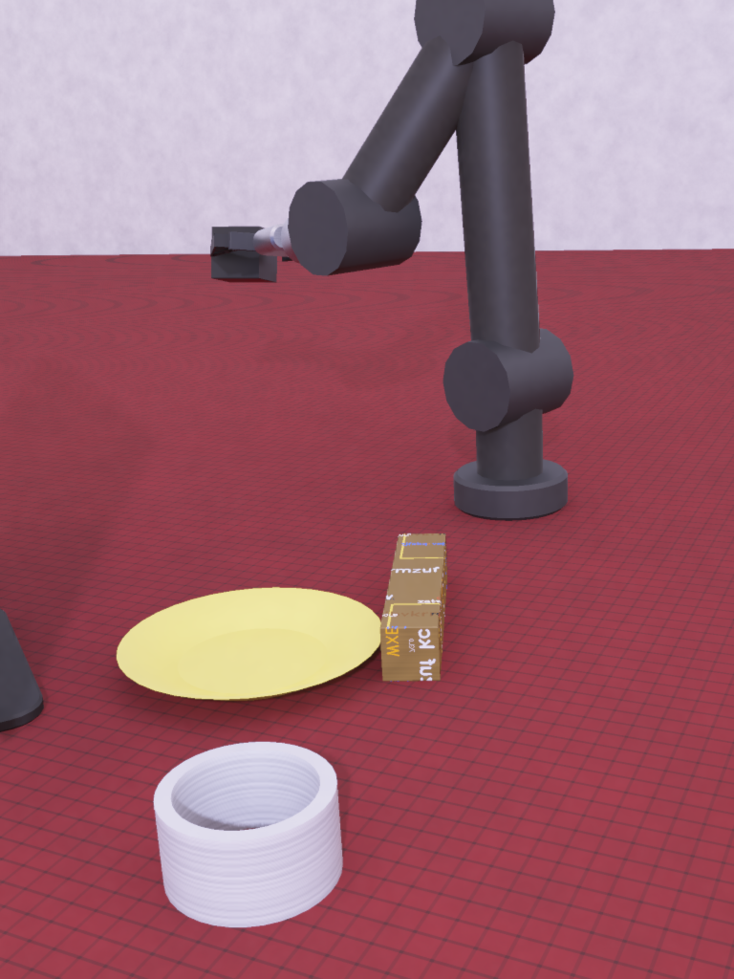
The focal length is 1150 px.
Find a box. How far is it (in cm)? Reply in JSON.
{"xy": [415, 609], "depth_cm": 81.4}
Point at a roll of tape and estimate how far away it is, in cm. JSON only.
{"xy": [253, 859], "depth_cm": 54.5}
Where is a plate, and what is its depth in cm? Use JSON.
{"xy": [249, 643], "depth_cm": 86.2}
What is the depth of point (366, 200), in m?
1.052
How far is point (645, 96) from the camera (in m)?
3.319
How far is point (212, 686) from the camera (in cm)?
79.7
